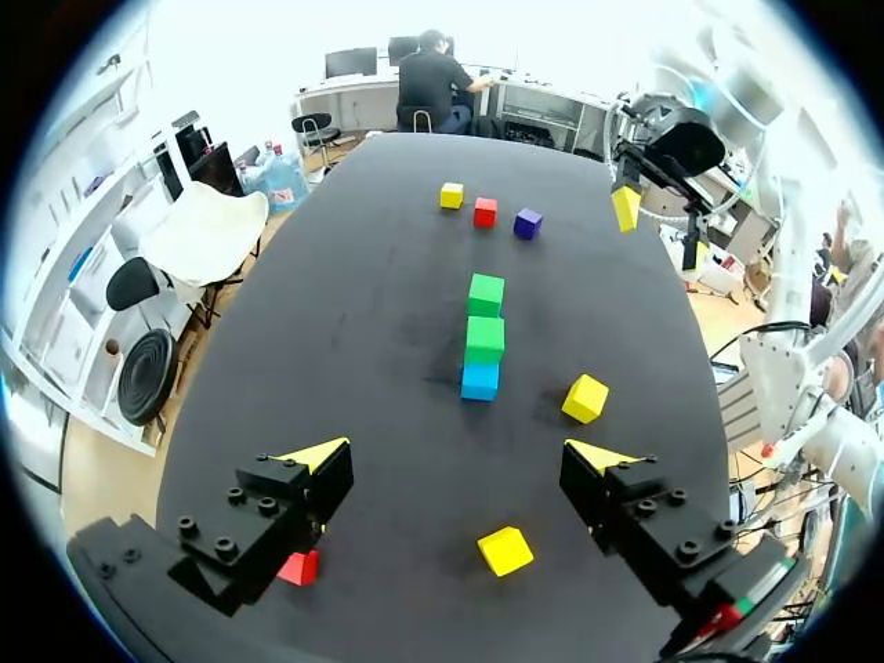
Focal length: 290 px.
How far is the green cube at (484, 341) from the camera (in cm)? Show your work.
Physical span ~ 3.8 cm
Edge pixels: (483, 364), (487, 319)
Span in the image = sqrt((487 - 483)**2 + (364 - 319)**2) = 45 px
Distance = focal length * physical span / span in the image = 290 * 3.8 / 45 = 24.5 cm
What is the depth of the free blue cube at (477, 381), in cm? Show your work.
Physical span ~ 3.1 cm
Edge pixels: (462, 381), (497, 381)
Span in the image = 497 - 462 = 35 px
Distance = focal length * physical span / span in the image = 290 * 3.1 / 35 = 25.7 cm
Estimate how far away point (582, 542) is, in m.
0.193
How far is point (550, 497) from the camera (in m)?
0.218
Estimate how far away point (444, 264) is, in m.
0.358
